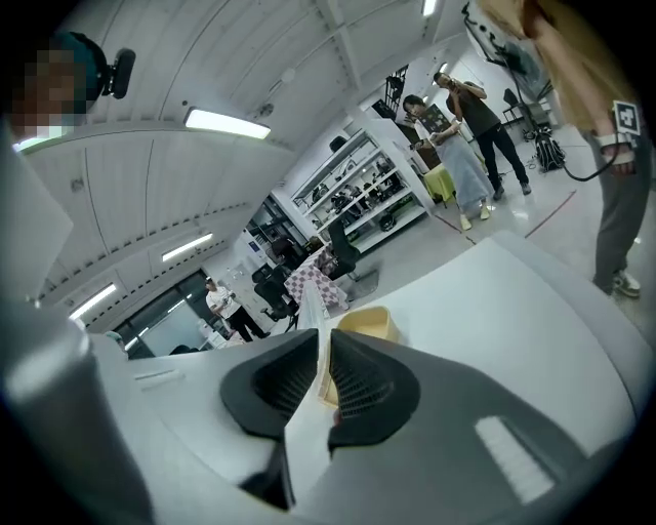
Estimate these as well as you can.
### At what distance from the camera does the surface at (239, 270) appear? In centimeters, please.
The surface at (239, 270) sits about 437.4 centimeters away.

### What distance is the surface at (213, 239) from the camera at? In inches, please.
I'd estimate 155.7 inches.

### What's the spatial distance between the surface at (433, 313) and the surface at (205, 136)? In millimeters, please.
About 2402 millimeters, straight-line.

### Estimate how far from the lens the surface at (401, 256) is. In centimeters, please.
I'd say 208.7 centimeters.

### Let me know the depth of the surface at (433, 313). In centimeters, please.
It's about 21.5 centimeters away.

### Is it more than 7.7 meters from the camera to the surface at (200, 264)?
no

